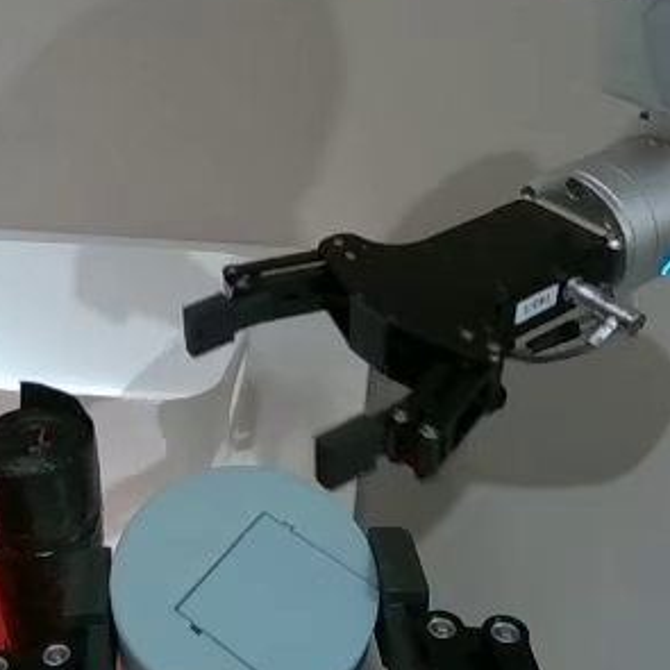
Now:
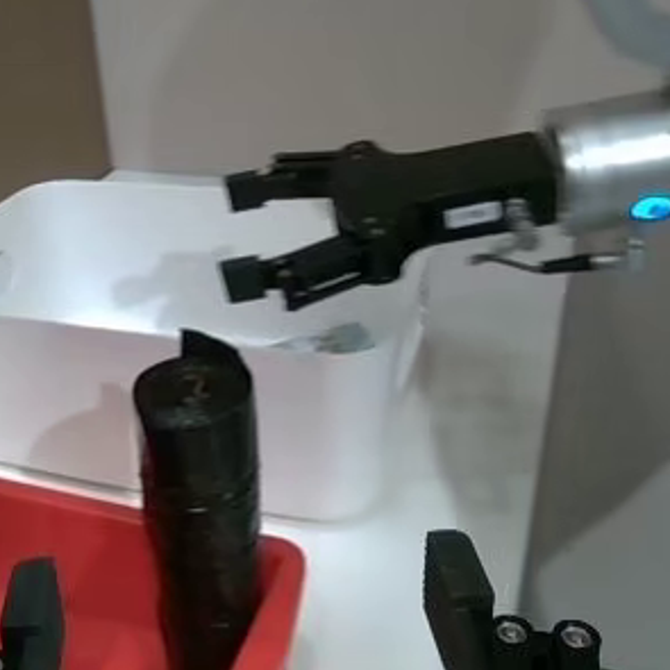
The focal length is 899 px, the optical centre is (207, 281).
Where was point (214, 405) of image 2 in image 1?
[58, 452]
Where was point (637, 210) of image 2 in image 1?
moved
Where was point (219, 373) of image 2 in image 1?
[60, 422]
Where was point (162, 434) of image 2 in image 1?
[9, 483]
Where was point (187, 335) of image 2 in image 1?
[26, 387]
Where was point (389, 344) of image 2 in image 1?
[217, 386]
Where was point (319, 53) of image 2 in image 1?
[140, 110]
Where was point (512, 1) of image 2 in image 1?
[315, 65]
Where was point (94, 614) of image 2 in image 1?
out of view
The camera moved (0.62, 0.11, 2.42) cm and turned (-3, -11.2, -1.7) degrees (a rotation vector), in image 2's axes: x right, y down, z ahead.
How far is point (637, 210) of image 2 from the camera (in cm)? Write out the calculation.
In image 1: it moved, so can't triangulate
Estimated depth ≈ 37.0 cm
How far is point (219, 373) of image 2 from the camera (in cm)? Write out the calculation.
In image 1: (60, 422)
Lens distortion: small
Corrected for the turn = (60, 422) rotated by (3, 11.2, 1.7) degrees = (234, 371)
Parallax in x = 234 - 219 = 15 px
Pixels from centre = 234 - 207 = 27 px
Depth = (focal length × move right - pixels from centre × move ahead) / parallax = (899 × 0.62 - 27 × 2.42) / 15 = (557.38 - 65.34) / 15 = 492.04 / 15 = 32.8 cm
